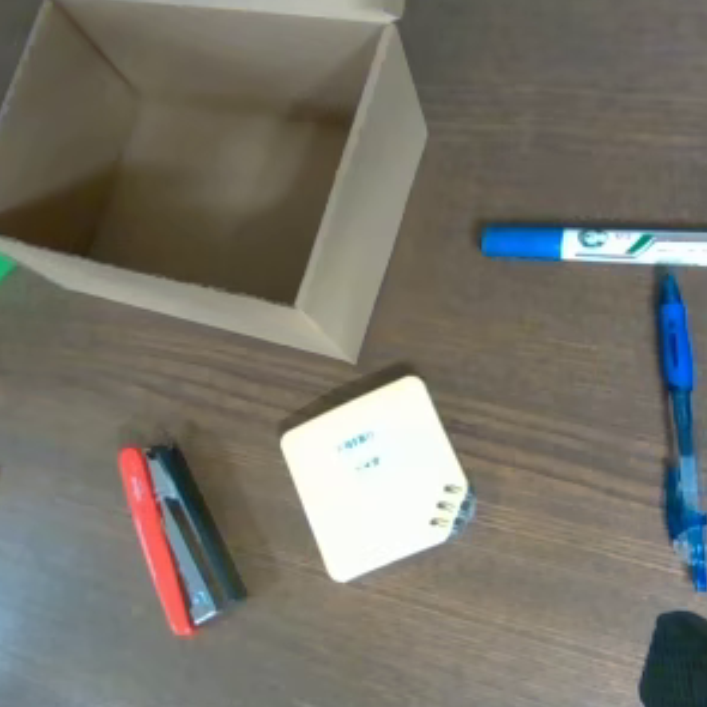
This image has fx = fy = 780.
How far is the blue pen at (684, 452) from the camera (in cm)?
35.3
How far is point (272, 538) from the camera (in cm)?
40.8
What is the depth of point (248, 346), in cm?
43.4
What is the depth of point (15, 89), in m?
0.393
